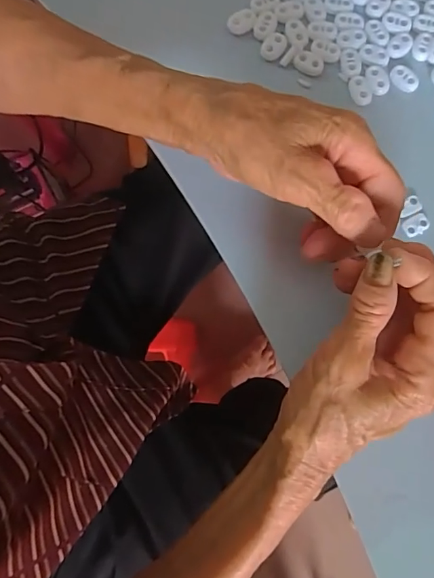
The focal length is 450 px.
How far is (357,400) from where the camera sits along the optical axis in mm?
207

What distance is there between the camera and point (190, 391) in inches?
19.51

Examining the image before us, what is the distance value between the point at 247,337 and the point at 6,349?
2.169ft

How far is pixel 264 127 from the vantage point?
0.212 m

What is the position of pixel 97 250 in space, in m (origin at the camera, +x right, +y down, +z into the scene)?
(-0.110, -0.040, 0.482)

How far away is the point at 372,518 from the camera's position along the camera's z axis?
256 mm

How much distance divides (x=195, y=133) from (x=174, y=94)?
0.021m

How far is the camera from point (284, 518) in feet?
0.743

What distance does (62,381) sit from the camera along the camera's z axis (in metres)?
0.350

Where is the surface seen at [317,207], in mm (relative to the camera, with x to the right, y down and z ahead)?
(53, -41, 219)

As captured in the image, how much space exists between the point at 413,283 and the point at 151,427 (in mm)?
306

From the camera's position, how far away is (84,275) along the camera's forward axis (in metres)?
0.470

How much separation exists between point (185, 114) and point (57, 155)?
3.015ft

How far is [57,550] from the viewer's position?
1.283ft

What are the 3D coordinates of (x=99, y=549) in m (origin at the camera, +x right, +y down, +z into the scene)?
(-0.093, 0.224, 0.414)

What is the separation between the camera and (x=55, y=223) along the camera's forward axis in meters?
0.484
